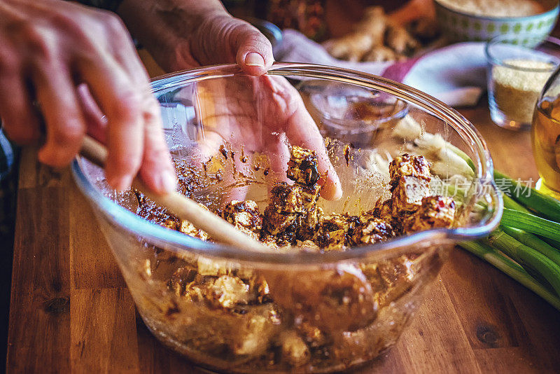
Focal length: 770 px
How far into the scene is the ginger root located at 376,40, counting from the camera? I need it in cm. 97.5
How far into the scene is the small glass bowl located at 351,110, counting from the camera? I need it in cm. 63.4
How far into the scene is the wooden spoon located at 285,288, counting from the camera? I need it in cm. 45.8
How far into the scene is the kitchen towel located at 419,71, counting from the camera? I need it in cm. 79.5
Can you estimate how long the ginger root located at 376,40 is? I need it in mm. 140
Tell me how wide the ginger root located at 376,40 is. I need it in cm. 6.8
